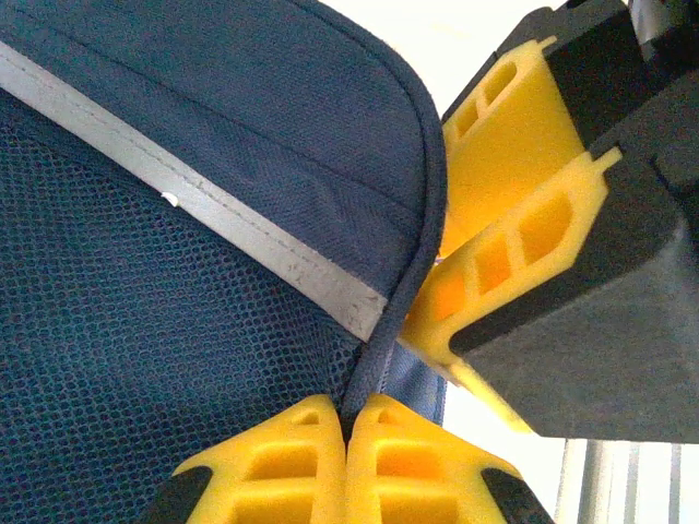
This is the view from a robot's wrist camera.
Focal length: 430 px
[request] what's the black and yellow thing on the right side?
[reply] another gripper
[request] How far is it from point (431, 190) over to the backpack near (220, 164) in cm? Return JSON.
[reply] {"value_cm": 5.3}
[request] Could you estimate how much farther point (542, 49) is from the camera than point (453, 445) in cm? Return JSON.
[reply] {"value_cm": 2.6}
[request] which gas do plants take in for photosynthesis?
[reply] carbon dioxide
[request] distance from camera to the backpack near (220, 164) in cm? Return JSON.
[reply] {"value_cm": 10.8}
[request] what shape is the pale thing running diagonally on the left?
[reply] It's a long, straight, narrow band.
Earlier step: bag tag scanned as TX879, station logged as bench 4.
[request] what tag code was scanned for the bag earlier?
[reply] TX879
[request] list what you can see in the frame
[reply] A navy fabric item with mesh and a grey strip, a black and yellow gripper on the right, and yellow gripper fingers at the bottom.
